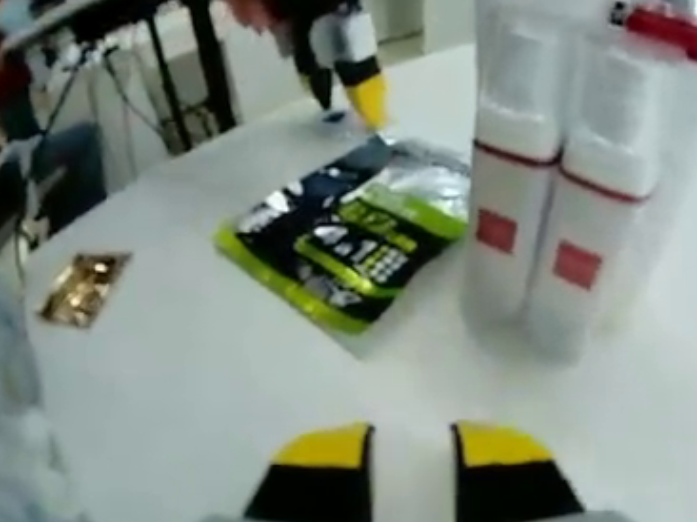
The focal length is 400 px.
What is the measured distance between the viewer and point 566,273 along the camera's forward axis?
11.7 centimetres

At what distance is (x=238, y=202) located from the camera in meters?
0.265

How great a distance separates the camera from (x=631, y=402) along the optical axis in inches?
4.84

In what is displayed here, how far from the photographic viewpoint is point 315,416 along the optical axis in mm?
148

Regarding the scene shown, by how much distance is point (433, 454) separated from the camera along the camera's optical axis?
12.9cm

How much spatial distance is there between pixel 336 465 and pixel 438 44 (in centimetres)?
282.1

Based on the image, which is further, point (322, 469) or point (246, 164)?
point (246, 164)

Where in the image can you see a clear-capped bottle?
[682,4]

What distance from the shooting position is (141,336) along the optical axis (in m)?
0.190

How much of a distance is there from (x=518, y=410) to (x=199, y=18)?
661 mm

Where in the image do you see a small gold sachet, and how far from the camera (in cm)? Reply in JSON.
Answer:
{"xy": [80, 286], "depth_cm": 22.7}

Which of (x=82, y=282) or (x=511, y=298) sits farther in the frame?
(x=82, y=282)

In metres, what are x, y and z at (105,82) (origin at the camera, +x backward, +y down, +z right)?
(-1.186, -0.635, -0.931)

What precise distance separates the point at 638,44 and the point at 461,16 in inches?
102.44

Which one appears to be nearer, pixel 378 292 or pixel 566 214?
pixel 566 214

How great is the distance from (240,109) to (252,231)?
5.729ft

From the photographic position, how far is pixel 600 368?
137 millimetres

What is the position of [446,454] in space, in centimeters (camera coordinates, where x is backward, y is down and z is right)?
(-12.8, 6.9, 3.3)

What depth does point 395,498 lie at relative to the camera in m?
0.120
